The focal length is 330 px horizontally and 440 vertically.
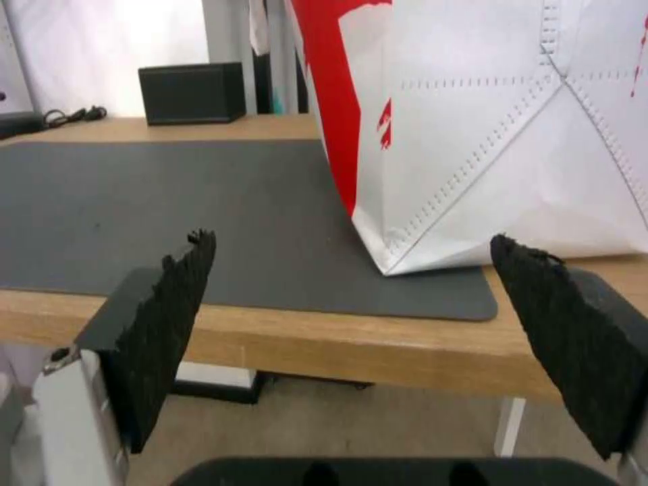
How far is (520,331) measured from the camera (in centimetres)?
20.4

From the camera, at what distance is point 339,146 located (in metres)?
0.244

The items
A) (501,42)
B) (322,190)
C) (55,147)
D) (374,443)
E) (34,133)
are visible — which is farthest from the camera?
(374,443)

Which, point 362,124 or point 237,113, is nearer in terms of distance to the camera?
point 362,124

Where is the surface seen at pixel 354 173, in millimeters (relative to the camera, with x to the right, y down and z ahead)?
(22, -38, 240)

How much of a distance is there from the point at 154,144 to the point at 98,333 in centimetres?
62.8

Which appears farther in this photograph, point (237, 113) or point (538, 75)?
point (237, 113)

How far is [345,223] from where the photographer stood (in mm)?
334

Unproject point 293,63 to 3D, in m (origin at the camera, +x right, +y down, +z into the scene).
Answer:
(-0.138, -0.590, 1.427)

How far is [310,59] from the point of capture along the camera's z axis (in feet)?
0.801

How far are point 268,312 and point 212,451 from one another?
956mm

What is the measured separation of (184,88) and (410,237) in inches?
26.63

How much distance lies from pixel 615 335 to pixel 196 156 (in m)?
0.562

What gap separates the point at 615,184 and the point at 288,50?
134.1 cm

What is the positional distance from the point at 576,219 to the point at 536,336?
0.180 meters

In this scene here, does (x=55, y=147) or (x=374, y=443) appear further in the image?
(x=374, y=443)

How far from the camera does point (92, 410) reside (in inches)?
2.48

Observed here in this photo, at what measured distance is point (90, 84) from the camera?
2.921 ft

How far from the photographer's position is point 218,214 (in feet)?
1.184

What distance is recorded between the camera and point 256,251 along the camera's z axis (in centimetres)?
29.9

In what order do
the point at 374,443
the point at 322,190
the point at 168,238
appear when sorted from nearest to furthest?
the point at 168,238 → the point at 322,190 → the point at 374,443

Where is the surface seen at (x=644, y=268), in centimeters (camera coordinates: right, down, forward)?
(24.5, 1.5, 24.8)

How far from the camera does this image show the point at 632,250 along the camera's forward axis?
0.245 m
